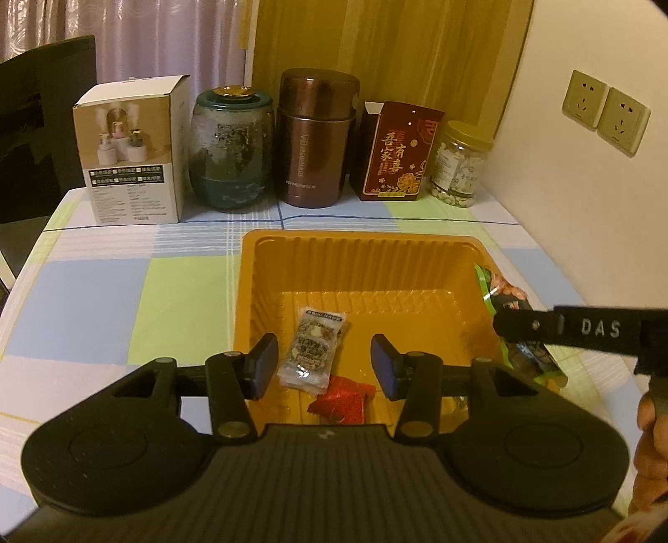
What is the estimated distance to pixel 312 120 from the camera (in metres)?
0.377

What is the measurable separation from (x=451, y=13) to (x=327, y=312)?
0.519 metres

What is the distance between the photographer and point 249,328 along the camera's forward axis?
22.0cm

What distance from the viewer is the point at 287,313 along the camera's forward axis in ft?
1.036

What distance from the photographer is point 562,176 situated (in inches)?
16.61

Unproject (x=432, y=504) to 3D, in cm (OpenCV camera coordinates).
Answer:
(1.8, 4.0, 3.9)

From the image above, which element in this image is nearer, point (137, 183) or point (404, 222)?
point (137, 183)

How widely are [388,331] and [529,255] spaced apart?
334mm

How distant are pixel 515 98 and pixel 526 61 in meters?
0.090

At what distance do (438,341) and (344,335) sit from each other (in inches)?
4.06

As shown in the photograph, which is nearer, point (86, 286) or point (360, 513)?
point (360, 513)

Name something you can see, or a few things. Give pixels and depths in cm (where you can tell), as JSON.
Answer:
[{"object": "glass jar", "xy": [230, 150]}, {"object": "red wrapper", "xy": [340, 401], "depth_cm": 21.2}, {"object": "brown canister", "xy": [315, 138], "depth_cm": 39.5}, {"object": "white box", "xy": [134, 155], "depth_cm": 30.8}, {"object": "orange plastic tray", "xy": [359, 236], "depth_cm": 31.9}, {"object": "red box", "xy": [397, 155], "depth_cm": 44.6}]

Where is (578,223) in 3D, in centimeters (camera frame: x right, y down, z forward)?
(43.1, -6.9, 40.2)

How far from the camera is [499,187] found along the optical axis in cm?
58.7

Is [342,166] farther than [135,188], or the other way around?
[342,166]

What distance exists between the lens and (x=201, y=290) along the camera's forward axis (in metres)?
0.318

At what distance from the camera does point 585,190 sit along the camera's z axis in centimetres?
37.7

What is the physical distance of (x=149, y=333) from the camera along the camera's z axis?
0.265m
